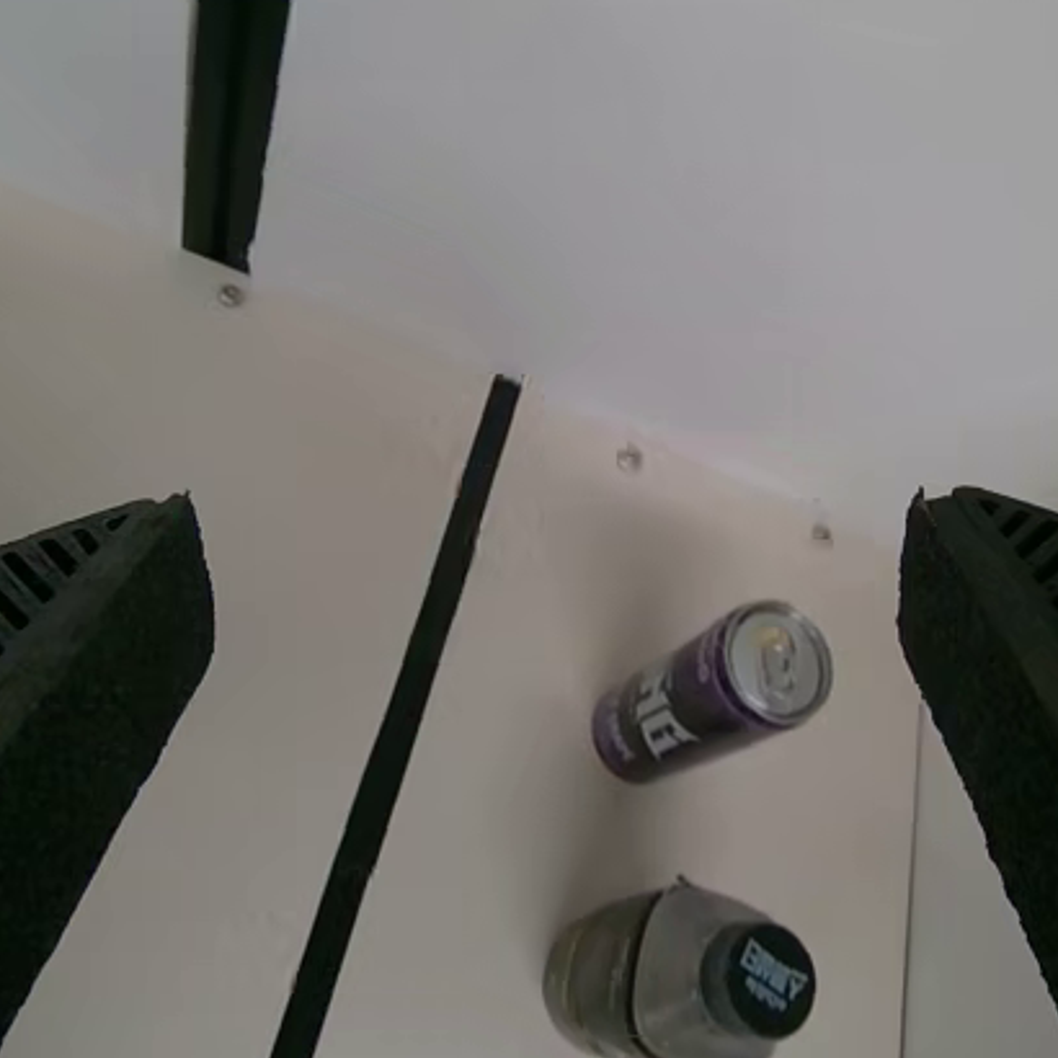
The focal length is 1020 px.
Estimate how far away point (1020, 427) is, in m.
0.579
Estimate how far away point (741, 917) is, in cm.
39.0
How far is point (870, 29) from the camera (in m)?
0.394
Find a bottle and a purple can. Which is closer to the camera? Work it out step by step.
Bottle: at (674, 979), depth ≈ 38.2 cm
Purple can: at (749, 677), depth ≈ 43.3 cm
Depths: 38.2 < 43.3
Answer: bottle
